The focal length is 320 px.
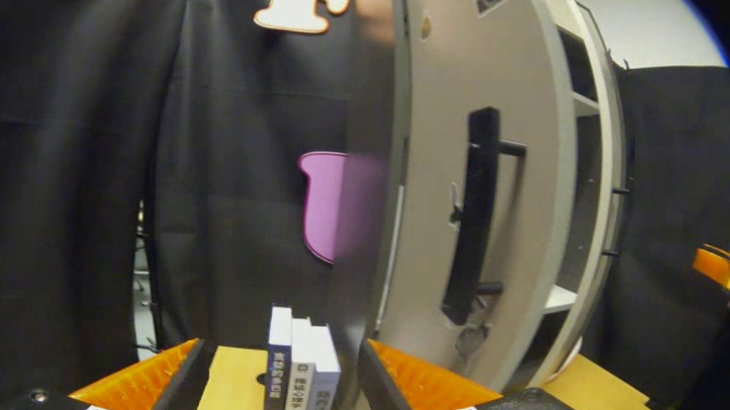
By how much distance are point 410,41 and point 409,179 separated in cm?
19.9

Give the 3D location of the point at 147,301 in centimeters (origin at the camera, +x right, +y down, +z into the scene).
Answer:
(-47.2, 25.5, 55.5)

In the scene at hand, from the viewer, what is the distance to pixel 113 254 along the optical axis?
0.397 metres

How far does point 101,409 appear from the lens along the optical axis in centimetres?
4.9

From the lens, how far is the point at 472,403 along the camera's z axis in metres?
0.087

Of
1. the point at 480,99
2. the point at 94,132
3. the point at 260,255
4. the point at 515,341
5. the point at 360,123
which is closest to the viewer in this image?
the point at 515,341

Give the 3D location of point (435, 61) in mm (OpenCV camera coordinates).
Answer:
(82, -164, 293)

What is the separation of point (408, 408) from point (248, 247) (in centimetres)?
64.6

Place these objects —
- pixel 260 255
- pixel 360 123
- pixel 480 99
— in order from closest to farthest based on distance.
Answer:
pixel 480 99 → pixel 360 123 → pixel 260 255

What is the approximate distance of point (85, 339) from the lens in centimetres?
30.2

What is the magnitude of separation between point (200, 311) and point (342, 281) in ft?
1.224

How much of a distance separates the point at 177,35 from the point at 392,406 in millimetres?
743

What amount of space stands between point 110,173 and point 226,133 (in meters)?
0.287

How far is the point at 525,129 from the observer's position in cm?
17.3

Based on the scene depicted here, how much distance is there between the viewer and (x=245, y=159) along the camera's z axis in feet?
2.098

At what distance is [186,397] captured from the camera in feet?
0.289

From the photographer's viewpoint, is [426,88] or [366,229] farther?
[366,229]

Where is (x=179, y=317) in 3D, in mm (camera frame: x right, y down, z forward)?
(-406, 299, 586)

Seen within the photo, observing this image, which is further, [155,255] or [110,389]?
[155,255]

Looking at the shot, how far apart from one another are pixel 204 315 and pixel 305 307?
0.250m

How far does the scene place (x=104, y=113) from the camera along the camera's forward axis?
0.332m

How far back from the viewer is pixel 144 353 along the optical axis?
0.566 m

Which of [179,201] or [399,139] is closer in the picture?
[399,139]
